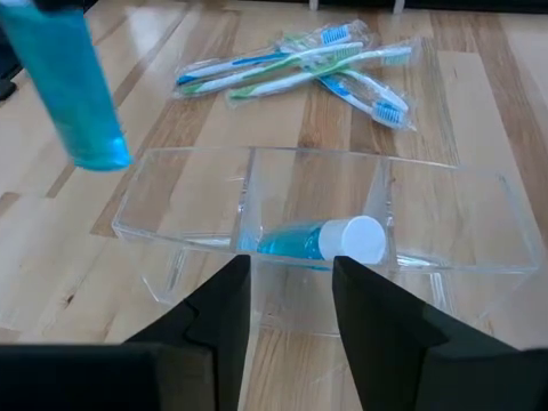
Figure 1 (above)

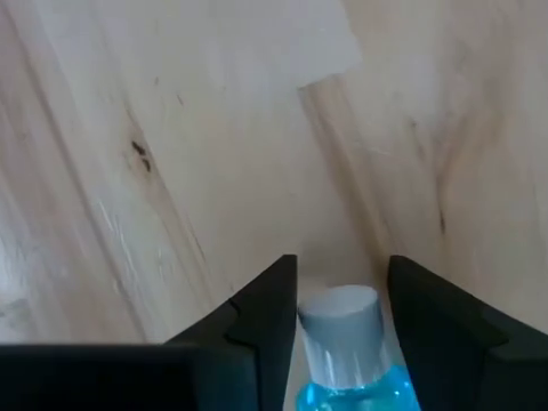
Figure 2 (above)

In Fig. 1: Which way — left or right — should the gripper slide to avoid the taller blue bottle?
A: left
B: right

B

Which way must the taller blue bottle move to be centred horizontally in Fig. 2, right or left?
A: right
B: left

B

